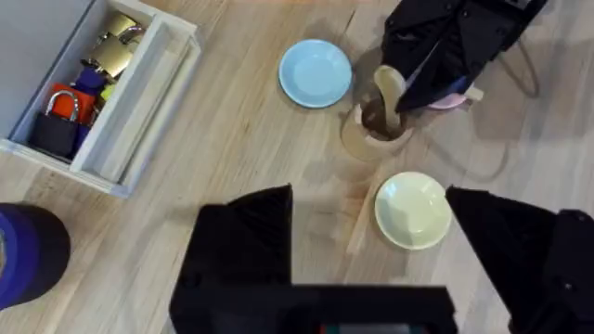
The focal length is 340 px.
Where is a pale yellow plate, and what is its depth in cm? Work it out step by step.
Pixel: (413, 211)
Endpoints: (400, 173), (424, 248)
Size in the image = sqrt((424 - 400)^2 + (248 - 173)^2) = 79 px
Real size ≈ 7.9 cm
Depth = focal length * real size / size in the image = 340 * 7.9 / 79 = 34.0 cm
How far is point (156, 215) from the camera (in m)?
0.341
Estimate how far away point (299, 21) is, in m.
0.389
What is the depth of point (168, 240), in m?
0.337
